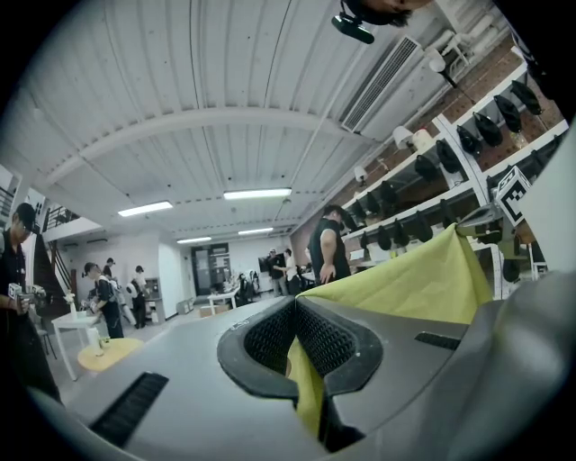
From the camera, how far is the point at column 215, row 242 in m? Round it. -> 5.0m.
How far from the camera would you say the point at column 239, row 137 is in m? Round it. -> Roughly 1.5m.
Can you tell me whether the point at column 189, row 273 or the point at column 175, row 233 is closer to the camera? -> It's the point at column 175, row 233.
Is it the case that the point at column 182, row 184 is closer to the camera than the point at column 244, row 113? (yes/no) -> no
